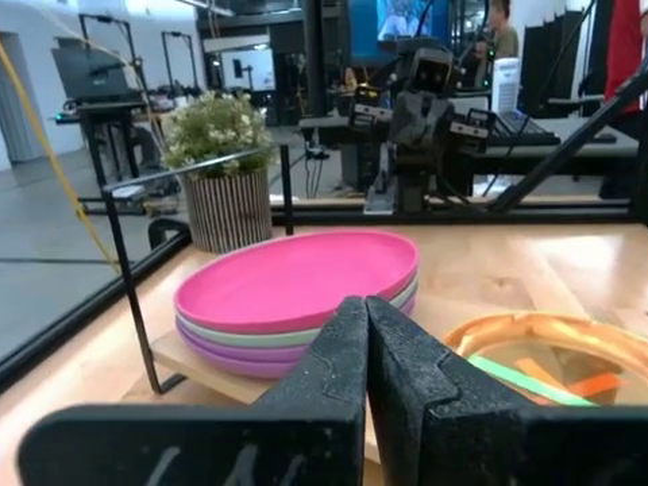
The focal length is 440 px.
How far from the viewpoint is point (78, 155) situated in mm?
4824

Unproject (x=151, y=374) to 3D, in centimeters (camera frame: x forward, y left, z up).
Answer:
(36.2, 14.3, -11.0)

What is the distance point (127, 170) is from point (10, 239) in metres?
1.04

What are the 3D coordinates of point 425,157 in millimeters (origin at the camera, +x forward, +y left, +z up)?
(709, -165, 139)

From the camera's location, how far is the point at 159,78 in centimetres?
446.9

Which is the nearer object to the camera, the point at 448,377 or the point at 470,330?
the point at 448,377

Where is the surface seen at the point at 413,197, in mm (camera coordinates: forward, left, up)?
(746, -153, 77)

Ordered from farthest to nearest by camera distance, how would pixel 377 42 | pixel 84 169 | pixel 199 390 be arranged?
1. pixel 84 169
2. pixel 377 42
3. pixel 199 390

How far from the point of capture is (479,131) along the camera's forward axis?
564 millimetres

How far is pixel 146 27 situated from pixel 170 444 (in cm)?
504.3

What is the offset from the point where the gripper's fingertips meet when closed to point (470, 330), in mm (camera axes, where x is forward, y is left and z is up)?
(213, -98, -44)

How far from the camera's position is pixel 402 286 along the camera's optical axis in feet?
1.00

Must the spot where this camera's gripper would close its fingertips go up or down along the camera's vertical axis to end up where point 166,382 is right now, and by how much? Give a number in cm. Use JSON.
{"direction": "down", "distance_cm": 10.2}

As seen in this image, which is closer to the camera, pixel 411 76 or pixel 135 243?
pixel 411 76

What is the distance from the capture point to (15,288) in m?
2.61

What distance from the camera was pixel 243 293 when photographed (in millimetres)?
390

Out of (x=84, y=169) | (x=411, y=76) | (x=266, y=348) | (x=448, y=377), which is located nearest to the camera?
(x=448, y=377)

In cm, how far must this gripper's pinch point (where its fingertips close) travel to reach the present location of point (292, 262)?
31.8

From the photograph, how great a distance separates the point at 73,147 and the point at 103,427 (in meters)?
5.75

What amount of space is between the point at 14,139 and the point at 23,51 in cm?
103.3

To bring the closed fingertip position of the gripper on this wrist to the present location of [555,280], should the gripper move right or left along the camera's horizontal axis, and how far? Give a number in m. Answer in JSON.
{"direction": "right", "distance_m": 0.269}

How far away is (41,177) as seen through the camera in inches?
202.07

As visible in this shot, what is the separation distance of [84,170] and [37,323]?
2.72 m

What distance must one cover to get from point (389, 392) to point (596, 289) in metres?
0.52

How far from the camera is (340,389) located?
6.3 cm

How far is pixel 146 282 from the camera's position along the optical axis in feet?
1.94

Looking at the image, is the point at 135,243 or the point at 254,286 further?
the point at 135,243
